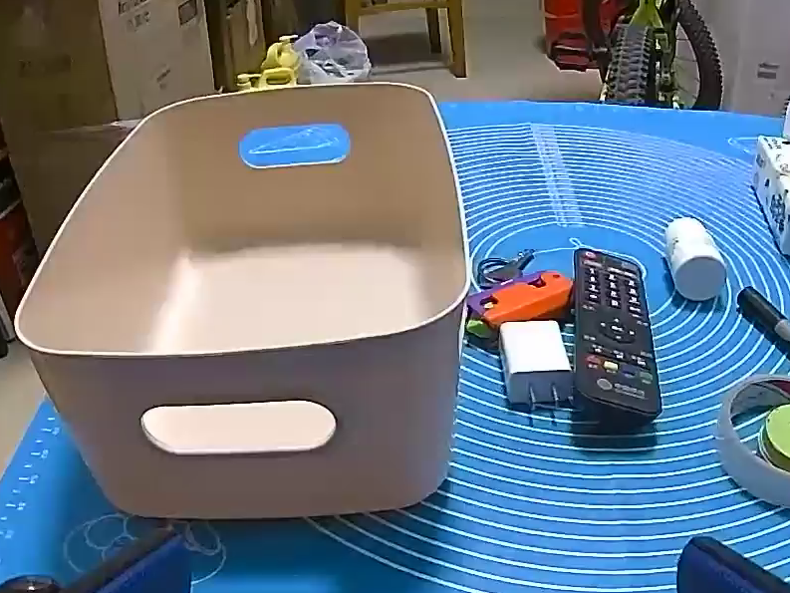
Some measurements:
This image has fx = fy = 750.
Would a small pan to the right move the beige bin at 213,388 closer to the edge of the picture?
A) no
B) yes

B

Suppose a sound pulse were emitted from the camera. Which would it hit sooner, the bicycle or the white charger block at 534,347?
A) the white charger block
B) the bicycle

A

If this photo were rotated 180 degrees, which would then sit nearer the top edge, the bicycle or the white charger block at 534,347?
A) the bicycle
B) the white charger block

B

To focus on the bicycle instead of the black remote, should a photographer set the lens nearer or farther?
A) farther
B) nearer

A

